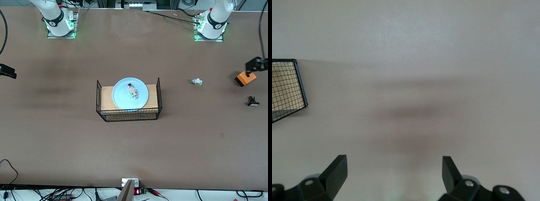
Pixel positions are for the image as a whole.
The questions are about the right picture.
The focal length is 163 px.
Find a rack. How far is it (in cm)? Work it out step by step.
Location: (286, 89)
Edge pixels: (290, 59), (290, 114)
Span in pixels = 114 − 59 = 55 px
Actual span ≈ 16.8 cm
Distance = focal length × actual span ÷ span in pixels = 163 × 16.8 ÷ 55 = 49.8 cm
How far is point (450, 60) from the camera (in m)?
0.501
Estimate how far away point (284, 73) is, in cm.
49.1
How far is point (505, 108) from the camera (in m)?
0.542
